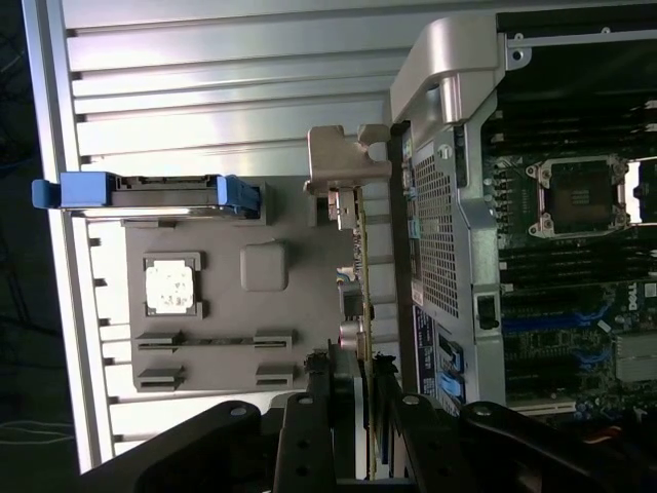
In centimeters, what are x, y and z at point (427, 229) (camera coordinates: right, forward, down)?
(7.8, 31.6, -1.7)

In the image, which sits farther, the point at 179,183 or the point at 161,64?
the point at 161,64

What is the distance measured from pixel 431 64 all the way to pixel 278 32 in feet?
0.69

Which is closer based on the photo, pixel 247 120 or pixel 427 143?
pixel 427 143

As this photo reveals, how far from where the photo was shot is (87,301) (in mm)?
396

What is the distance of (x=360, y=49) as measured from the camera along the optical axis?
384 mm

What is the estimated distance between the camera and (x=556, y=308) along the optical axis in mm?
385

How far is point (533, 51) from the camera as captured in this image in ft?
0.75

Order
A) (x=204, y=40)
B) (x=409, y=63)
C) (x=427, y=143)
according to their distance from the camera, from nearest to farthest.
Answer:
(x=409, y=63)
(x=427, y=143)
(x=204, y=40)

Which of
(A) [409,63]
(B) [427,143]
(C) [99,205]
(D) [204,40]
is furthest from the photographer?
(D) [204,40]

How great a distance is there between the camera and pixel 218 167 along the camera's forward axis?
15.40 inches

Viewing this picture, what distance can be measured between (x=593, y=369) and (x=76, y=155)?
544mm

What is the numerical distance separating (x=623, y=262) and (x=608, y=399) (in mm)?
136

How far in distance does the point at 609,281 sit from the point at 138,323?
1.493ft

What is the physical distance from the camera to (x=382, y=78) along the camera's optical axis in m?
0.39

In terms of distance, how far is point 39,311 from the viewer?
1.23 m

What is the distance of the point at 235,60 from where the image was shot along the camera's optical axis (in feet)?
1.26

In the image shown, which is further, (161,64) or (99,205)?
(161,64)

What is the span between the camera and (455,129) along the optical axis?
241 millimetres

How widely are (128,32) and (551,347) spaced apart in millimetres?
508

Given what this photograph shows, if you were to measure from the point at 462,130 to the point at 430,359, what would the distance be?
0.753 feet

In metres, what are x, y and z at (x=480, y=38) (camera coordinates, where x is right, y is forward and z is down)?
(0.085, 0.222, -0.118)

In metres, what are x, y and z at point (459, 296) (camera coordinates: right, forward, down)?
(0.083, 0.253, 0.028)
